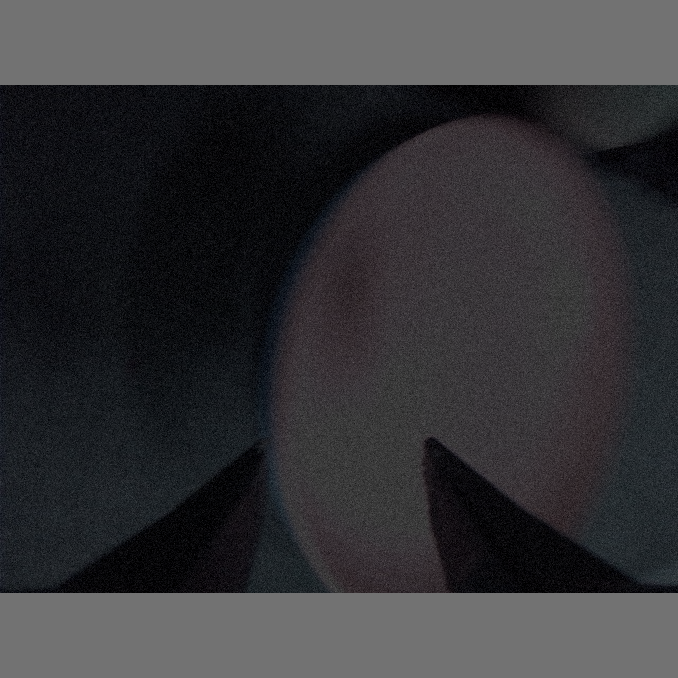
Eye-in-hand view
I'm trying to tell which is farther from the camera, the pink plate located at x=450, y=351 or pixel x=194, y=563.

the pink plate located at x=450, y=351

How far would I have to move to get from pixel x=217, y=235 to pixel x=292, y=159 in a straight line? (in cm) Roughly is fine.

~4 centimetres

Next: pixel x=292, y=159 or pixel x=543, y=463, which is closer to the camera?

pixel x=292, y=159

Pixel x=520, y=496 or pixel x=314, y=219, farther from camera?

pixel x=520, y=496

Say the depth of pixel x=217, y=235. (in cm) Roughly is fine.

~17 centimetres

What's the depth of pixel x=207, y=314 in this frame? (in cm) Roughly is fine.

~17 centimetres

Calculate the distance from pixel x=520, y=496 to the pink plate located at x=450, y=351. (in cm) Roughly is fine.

~9 centimetres

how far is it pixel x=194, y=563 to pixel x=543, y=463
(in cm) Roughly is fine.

~22 centimetres

